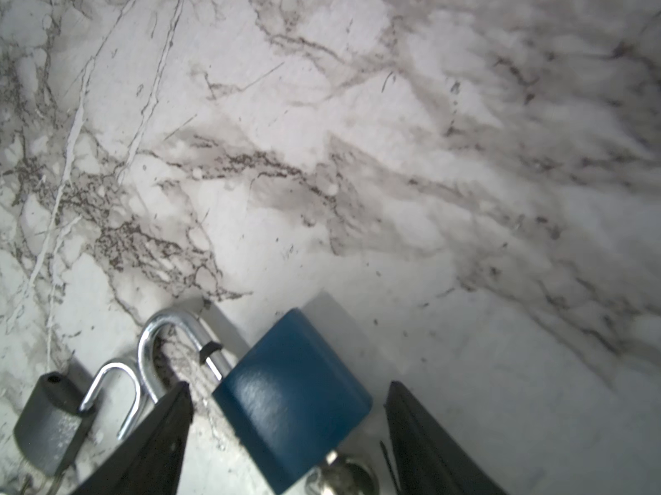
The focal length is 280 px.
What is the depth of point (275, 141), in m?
0.125
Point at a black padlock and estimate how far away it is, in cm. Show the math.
Position in the image: (53, 426)
Edges: (23, 409), (83, 439)
Apparent span = √((83 - 23)² + (439 - 409)²) = 67 px
Actual span ≈ 3.2 cm
Depth = focal length × actual span / apparent span = 280 × 3.2 / 67 = 13.4 cm
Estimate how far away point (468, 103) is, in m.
0.104
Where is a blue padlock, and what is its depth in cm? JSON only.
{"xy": [292, 400], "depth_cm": 9.1}
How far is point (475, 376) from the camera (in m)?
0.091
